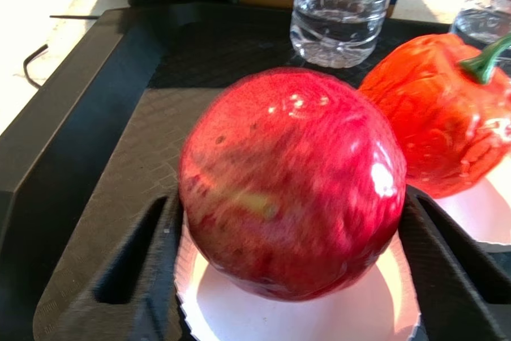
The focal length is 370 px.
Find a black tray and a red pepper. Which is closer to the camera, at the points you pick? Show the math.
Black tray: at (65, 141), depth ≈ 17.5 cm
Red pepper: at (440, 113), depth ≈ 15.1 cm
Comparison: 15.1 < 17.5
Closer: red pepper
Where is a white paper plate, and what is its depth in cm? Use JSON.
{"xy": [292, 340], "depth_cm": 13.7}
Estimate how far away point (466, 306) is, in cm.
7.7
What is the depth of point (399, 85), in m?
0.16
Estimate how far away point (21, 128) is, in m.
0.17
